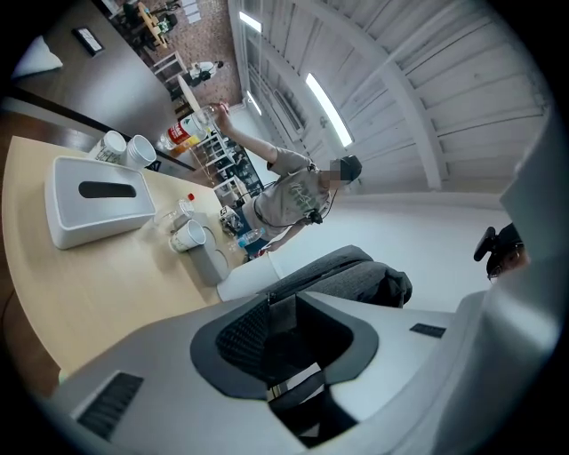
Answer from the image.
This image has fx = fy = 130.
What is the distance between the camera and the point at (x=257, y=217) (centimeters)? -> 100.8 cm
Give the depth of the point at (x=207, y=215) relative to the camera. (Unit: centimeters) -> 66.4 cm
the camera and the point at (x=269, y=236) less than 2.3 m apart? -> Yes
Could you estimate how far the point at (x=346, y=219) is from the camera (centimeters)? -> 184.2 cm
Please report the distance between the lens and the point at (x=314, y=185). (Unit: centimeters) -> 87.1 cm
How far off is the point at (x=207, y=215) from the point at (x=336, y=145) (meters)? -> 2.796 m
